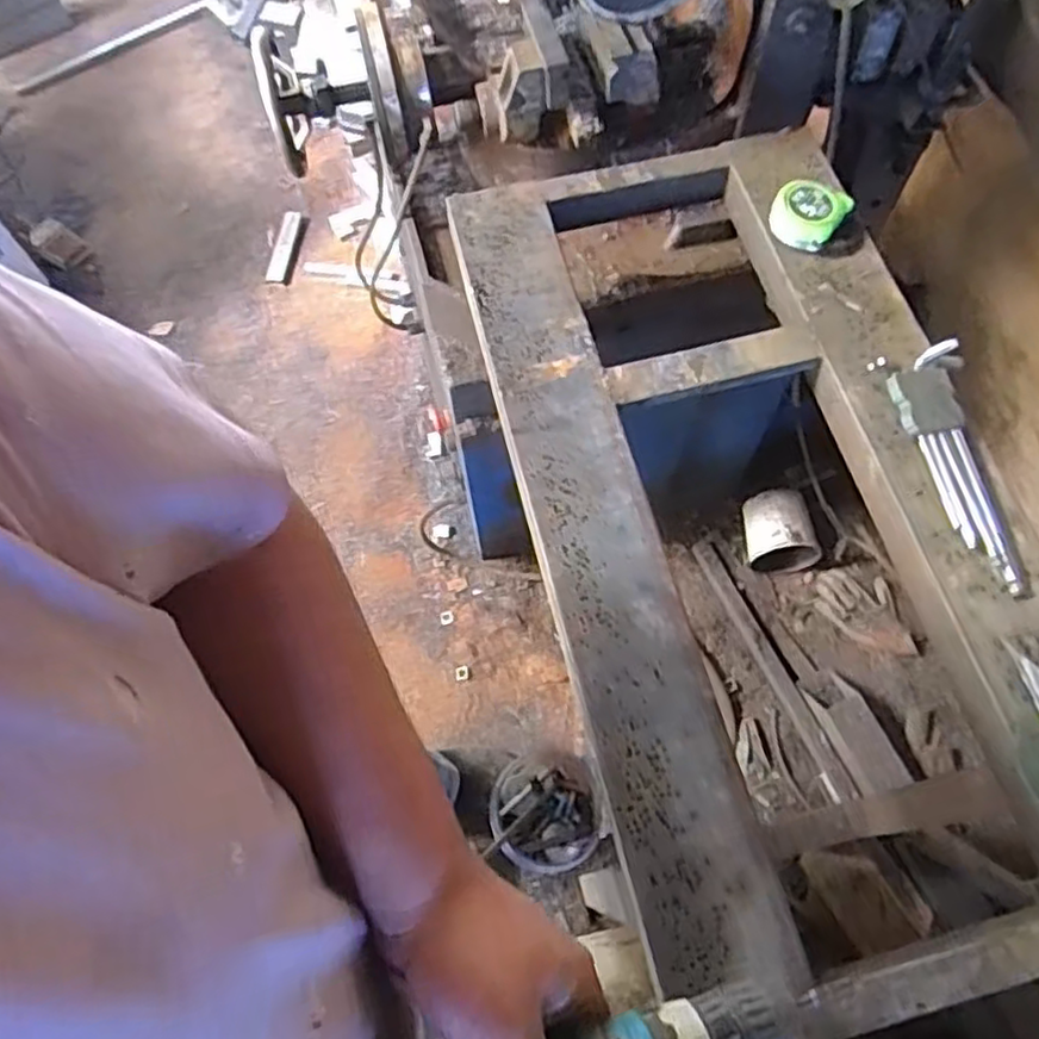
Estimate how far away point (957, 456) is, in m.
0.631
